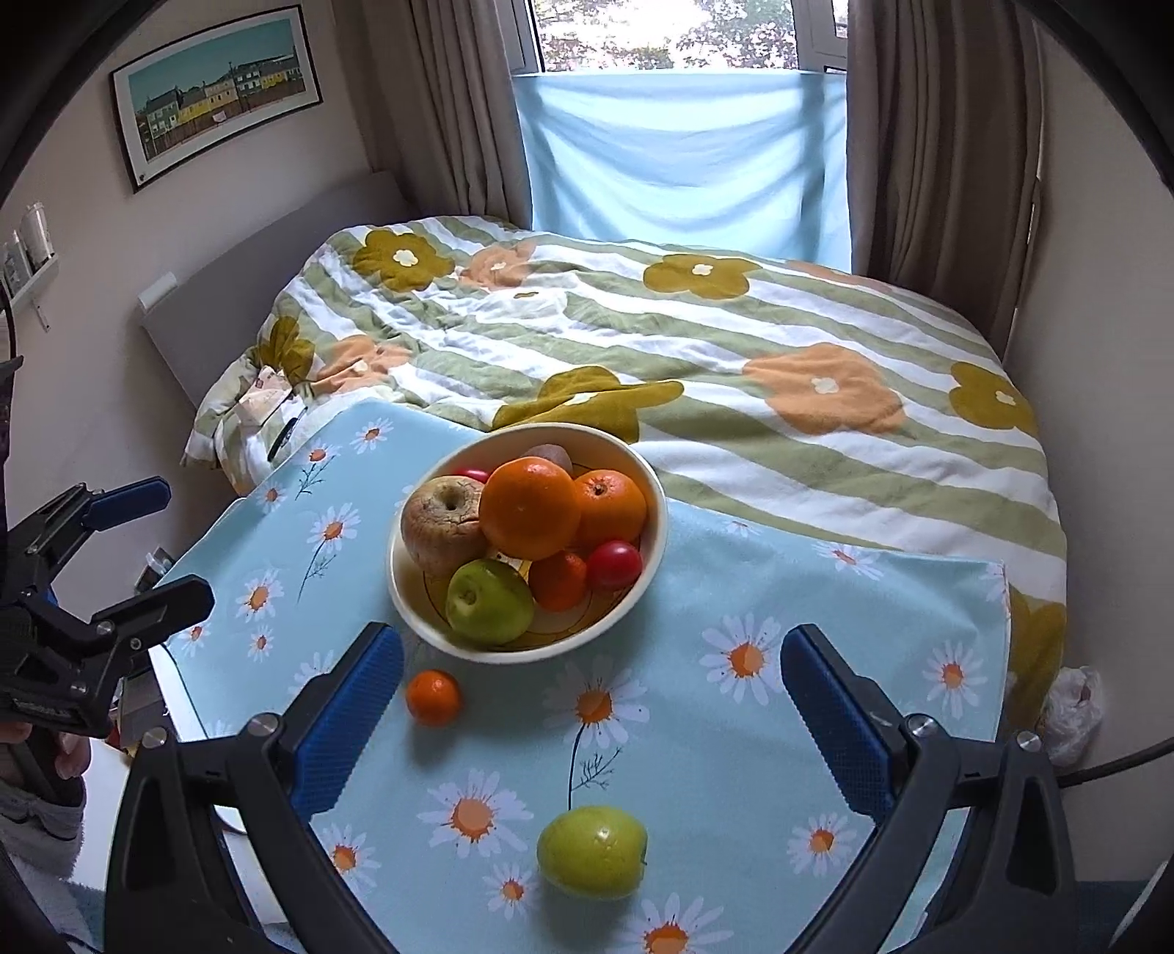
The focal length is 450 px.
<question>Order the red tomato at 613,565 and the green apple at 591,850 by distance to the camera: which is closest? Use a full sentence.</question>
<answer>Comparing the red tomato at 613,565 with the green apple at 591,850, the nearer to the camera is the green apple.</answer>
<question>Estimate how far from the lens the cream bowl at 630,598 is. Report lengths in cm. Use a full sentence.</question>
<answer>Measured from the camera, the cream bowl at 630,598 is 25.3 cm away.</answer>
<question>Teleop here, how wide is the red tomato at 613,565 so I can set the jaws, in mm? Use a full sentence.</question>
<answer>Edge to edge, the red tomato at 613,565 spans 34 mm.</answer>
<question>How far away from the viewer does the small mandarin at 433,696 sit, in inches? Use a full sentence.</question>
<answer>In camera coordinates, the small mandarin at 433,696 has a depth of 9.2 in.</answer>
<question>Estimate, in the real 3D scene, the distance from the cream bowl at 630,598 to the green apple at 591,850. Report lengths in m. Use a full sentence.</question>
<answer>A string stretched from the cream bowl at 630,598 to the green apple at 591,850 would measure 0.141 m.</answer>
